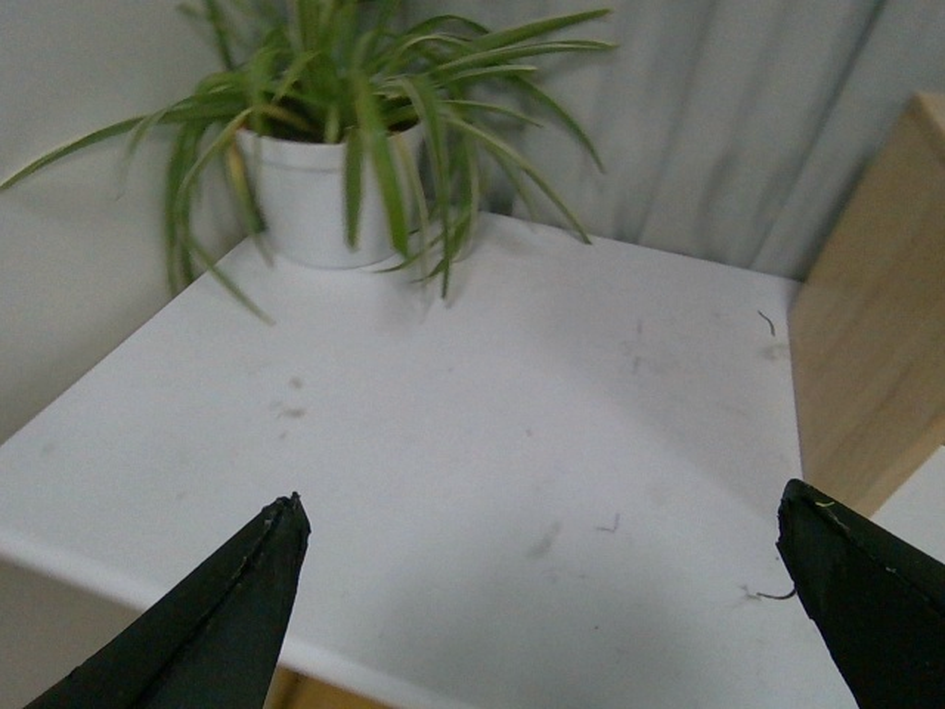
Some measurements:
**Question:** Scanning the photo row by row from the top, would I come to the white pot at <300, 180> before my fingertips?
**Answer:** Yep.

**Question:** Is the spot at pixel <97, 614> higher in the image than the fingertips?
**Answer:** Nope.

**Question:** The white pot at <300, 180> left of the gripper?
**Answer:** Yep.

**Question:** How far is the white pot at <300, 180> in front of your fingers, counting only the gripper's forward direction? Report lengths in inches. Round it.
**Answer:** 16 inches.

